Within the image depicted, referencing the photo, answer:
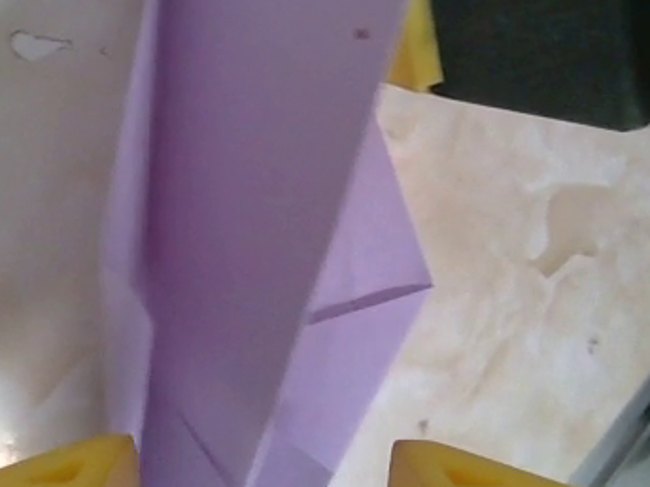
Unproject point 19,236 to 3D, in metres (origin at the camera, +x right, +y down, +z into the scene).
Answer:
(-0.058, -0.001, 0.137)

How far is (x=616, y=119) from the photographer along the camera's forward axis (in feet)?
0.415

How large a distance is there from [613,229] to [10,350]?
0.206m

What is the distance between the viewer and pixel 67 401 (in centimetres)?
14.6

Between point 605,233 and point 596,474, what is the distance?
83 millimetres

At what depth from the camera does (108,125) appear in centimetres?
14.7

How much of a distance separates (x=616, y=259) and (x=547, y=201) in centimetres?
4.6

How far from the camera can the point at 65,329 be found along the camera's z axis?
144mm

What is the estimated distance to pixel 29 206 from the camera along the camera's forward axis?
13.8 cm

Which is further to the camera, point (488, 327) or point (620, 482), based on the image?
point (620, 482)

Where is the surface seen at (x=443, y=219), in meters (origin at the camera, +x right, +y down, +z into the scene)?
(0.033, -0.007, 0.212)

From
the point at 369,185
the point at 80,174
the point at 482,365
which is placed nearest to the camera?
the point at 80,174

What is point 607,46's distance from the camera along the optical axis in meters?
0.122

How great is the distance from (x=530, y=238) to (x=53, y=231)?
5.92 inches

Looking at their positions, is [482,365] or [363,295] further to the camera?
[482,365]

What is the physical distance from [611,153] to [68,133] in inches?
7.55

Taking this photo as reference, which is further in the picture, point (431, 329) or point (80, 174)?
point (431, 329)

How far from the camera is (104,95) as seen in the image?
14.6 cm

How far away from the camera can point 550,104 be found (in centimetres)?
12.9

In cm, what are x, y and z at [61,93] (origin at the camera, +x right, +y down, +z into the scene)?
(-5.2, -2.9, 14.0)

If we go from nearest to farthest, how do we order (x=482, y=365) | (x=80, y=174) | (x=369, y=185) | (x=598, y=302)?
(x=80, y=174), (x=369, y=185), (x=482, y=365), (x=598, y=302)

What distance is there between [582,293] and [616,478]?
0.072 meters

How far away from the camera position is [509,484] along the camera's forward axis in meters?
0.081
